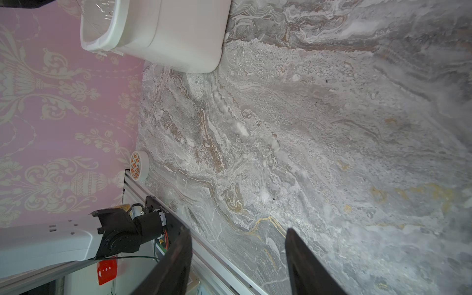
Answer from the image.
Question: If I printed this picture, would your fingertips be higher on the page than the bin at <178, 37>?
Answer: no

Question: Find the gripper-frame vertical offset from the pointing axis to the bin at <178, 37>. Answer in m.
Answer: up: 0.111 m

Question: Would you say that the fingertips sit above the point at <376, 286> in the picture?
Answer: yes

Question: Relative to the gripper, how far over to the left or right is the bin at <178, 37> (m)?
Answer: left: 0.091 m

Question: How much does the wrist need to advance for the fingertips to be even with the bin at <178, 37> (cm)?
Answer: approximately 23.2 cm

